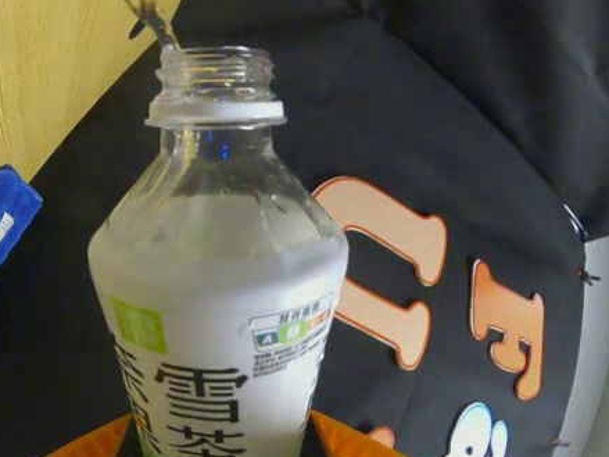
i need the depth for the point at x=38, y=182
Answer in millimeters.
I'd say 486 millimeters.

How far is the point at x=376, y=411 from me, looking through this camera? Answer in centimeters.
I'd estimate 60.6 centimeters.

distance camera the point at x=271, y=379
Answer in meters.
Maybe 0.082 meters.

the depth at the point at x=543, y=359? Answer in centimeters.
About 92.2 centimeters from the camera.

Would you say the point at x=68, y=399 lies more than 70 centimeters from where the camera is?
No

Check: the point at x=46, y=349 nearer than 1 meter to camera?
Yes

